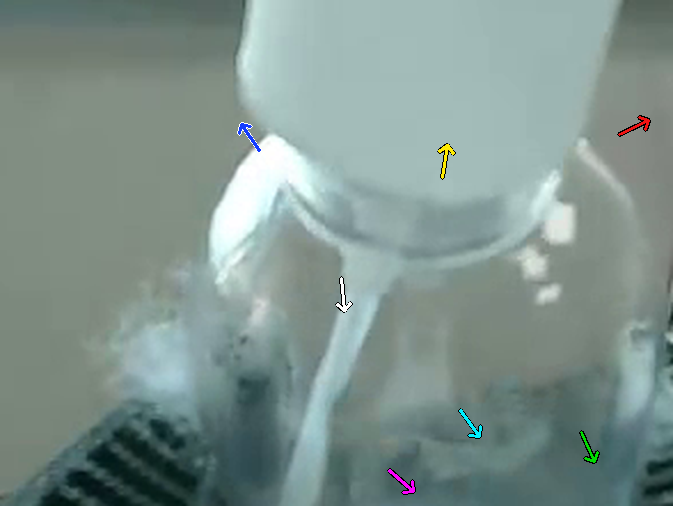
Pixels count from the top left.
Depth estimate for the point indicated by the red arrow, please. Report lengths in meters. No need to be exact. 0.69
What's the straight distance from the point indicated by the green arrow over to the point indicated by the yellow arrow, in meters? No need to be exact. 0.04
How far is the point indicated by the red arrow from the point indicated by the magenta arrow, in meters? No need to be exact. 0.64
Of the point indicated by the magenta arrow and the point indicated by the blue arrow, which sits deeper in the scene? point indicated by the blue arrow
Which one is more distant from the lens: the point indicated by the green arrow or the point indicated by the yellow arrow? point indicated by the green arrow
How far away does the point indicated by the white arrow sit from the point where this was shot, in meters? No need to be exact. 0.09
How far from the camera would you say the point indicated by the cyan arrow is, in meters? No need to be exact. 0.09
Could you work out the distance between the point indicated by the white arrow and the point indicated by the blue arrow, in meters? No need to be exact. 0.45
